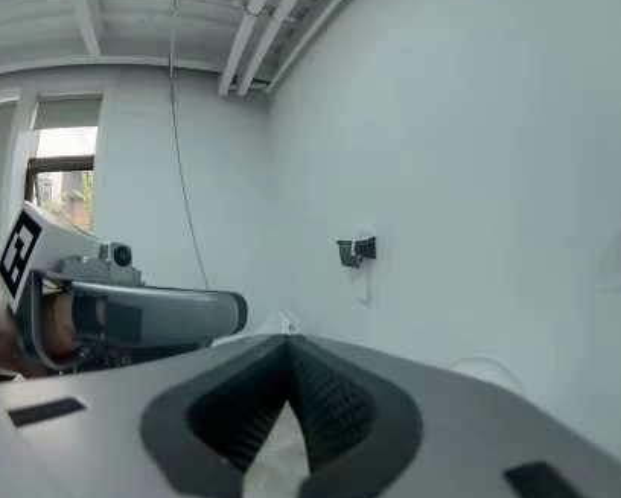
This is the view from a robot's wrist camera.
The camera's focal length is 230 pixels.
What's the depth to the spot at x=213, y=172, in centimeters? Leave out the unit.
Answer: 175.8
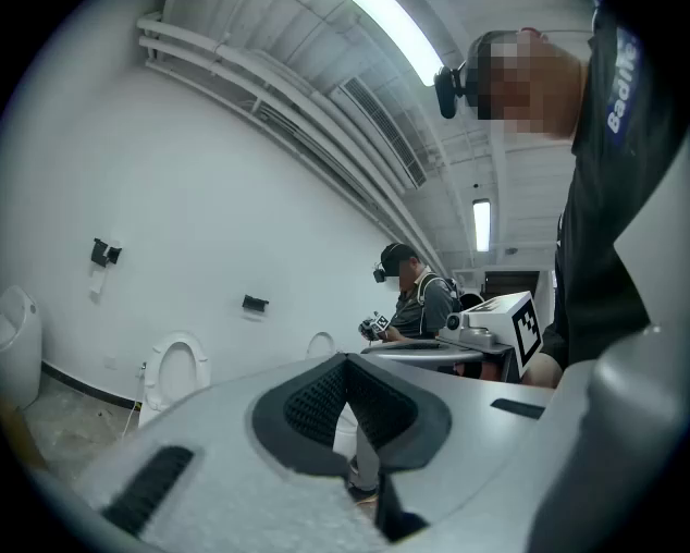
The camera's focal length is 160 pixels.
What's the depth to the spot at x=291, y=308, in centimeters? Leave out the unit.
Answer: 140.2
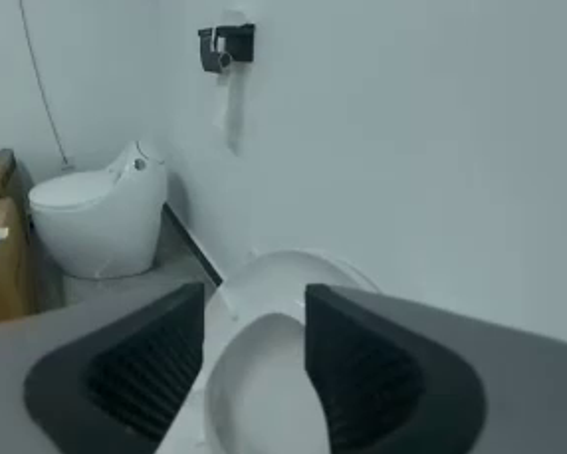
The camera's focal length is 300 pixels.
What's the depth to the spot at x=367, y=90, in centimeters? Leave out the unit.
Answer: 50.9
